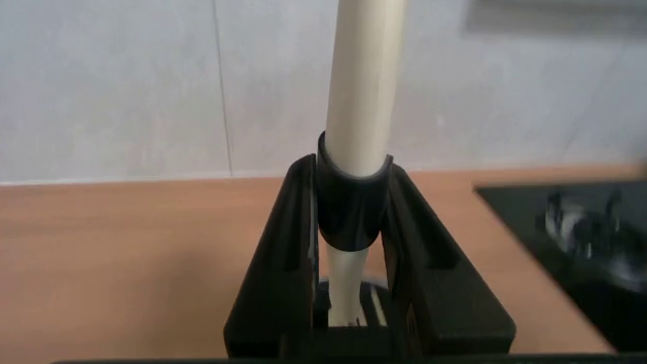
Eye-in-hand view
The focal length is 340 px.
Between the spot at (x=617, y=153) and the spot at (x=437, y=48), the lens is nearest to the spot at (x=437, y=48).
Measured from the camera, the closer of the spot at (x=295, y=117) and the spot at (x=606, y=290) is the spot at (x=606, y=290).
Measured from the camera, the spot at (x=82, y=203) is 58.5 cm away.
The depth of the spot at (x=561, y=118) is 69.4 cm.
